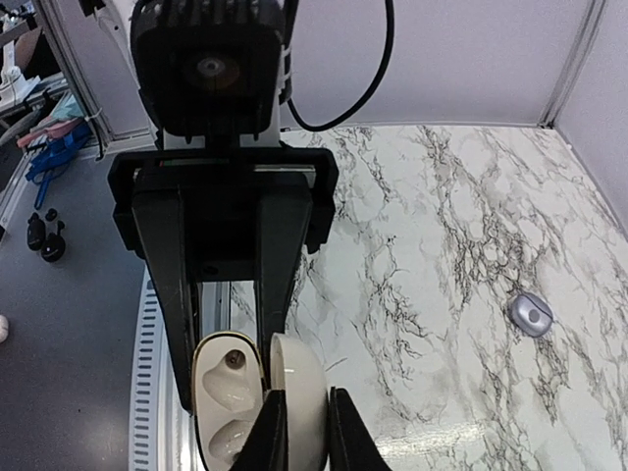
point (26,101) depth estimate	0.783 meters
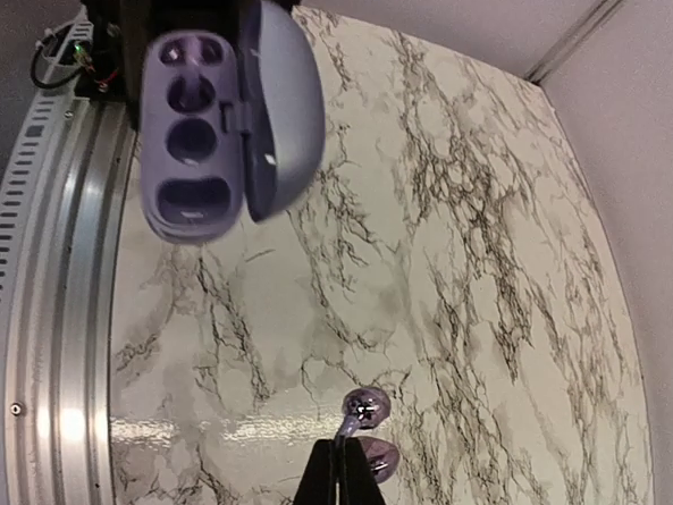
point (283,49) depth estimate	0.085 meters
